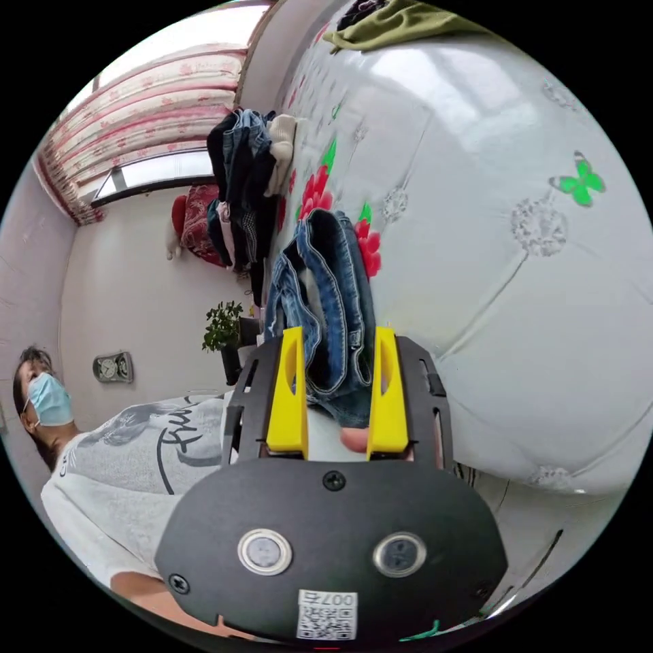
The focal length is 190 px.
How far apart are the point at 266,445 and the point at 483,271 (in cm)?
12.6

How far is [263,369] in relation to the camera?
0.086m

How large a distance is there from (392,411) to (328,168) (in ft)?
1.038

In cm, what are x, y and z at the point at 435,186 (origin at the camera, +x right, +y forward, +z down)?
(7.0, 9.0, -9.5)

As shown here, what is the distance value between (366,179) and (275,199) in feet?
2.095

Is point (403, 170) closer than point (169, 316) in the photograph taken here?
Yes

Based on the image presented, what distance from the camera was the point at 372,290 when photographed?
0.531ft

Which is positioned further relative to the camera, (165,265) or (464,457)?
(165,265)

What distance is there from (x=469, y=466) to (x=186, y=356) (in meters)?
1.743

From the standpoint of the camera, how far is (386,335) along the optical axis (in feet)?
0.345

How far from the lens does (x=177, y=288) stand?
4.286 ft

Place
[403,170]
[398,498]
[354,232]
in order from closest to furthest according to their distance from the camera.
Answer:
[398,498]
[403,170]
[354,232]

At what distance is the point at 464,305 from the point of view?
88mm

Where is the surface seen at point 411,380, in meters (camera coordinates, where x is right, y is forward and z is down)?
(0.037, 0.078, 0.021)

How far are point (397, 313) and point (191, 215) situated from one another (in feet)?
5.468

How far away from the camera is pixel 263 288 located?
1078mm

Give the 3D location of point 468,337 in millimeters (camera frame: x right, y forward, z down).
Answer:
(76, 87, 3)

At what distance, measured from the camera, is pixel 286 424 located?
0.065 meters

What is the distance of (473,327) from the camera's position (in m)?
0.084

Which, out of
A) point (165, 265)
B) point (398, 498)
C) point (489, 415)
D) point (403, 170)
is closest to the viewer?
point (398, 498)

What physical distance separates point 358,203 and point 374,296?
0.337 ft

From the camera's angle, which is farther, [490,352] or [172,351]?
[172,351]

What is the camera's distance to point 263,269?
1023 millimetres
